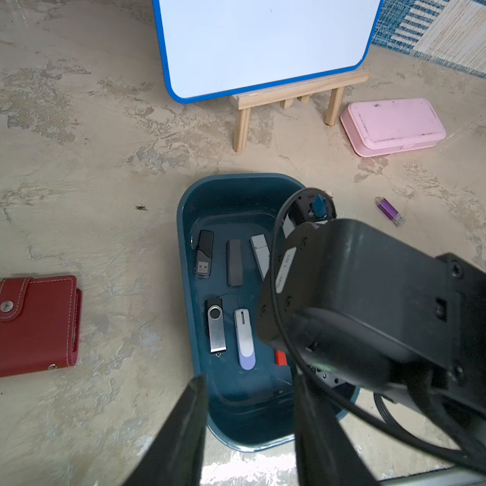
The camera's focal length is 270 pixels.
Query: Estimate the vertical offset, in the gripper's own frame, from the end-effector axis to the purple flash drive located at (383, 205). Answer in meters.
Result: 0.064 meters down
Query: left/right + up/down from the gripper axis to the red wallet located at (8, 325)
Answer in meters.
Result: 0.218 meters to the left / 0.086 meters down
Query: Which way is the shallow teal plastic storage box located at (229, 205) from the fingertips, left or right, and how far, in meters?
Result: 0.032 meters to the left
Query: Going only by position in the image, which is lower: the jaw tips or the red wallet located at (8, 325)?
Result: the jaw tips
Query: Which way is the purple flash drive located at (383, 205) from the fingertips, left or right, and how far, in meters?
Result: 0.203 meters to the right
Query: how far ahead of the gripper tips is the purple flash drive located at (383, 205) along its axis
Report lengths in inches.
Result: 13.5 inches
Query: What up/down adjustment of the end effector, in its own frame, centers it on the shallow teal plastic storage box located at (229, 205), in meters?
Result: 0.035 meters down
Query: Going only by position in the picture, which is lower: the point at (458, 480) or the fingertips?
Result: the point at (458, 480)
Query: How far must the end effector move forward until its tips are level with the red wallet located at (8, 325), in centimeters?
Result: 11.9 centimeters
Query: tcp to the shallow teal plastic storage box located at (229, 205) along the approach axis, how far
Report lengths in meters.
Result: 0.262 meters
